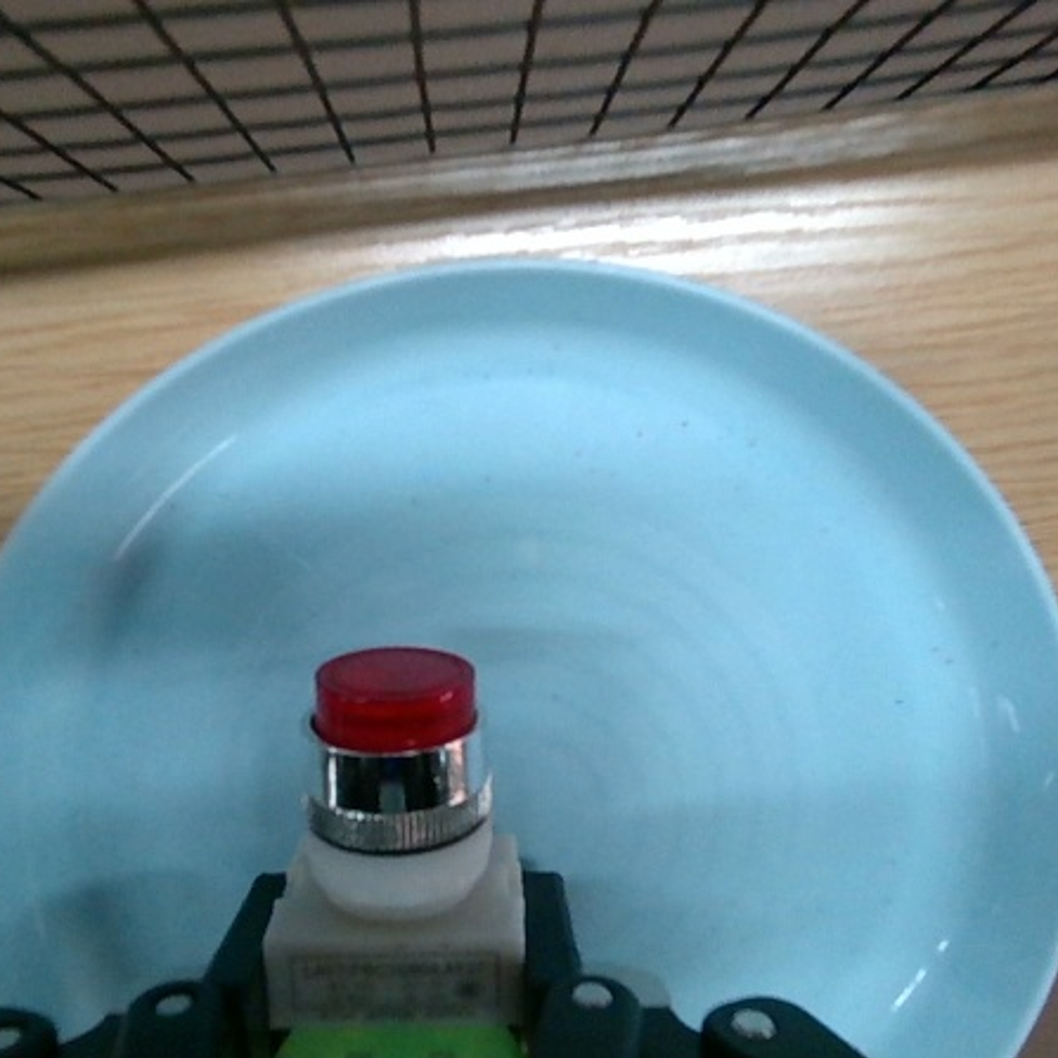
Q: Judging by the image, how wide do you think the red button is? Reply in plain English.
A: 23 mm
Q: Compare the depth of the red button and the plate; which is closer to the camera? Reply in plain English.
A: Pretty sure it's the red button.
Q: The red button at pixel (x=389, y=699) and the plate at pixel (x=751, y=609): distance? Reply in plain English.
A: Around 76 mm.
